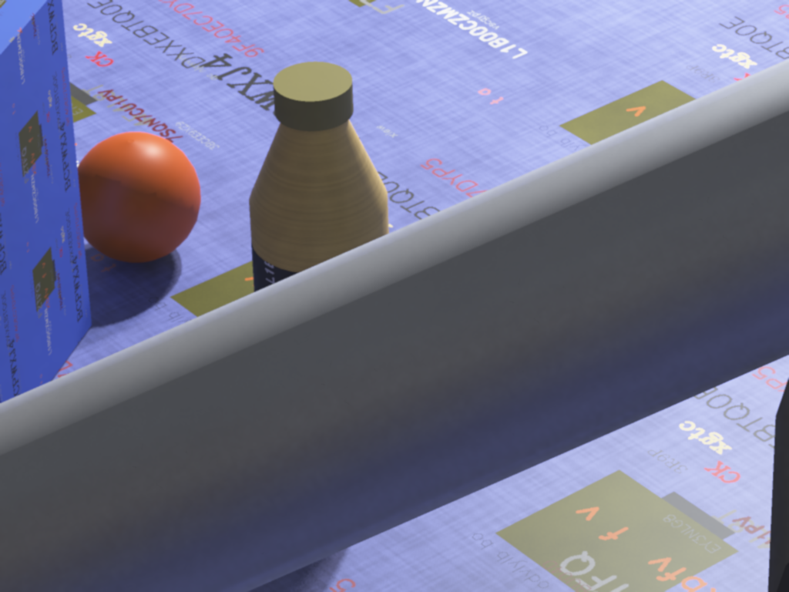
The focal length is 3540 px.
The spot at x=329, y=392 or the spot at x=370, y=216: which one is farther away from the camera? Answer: The spot at x=370, y=216
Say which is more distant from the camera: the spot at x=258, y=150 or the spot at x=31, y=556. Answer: The spot at x=258, y=150
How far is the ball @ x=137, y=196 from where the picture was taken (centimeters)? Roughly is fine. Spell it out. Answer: One hundred fifty-one centimetres
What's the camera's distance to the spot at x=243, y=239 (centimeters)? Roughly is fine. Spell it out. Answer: One hundred fifty-six centimetres
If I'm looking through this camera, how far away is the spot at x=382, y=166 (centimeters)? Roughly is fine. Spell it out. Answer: One hundred sixty-one centimetres
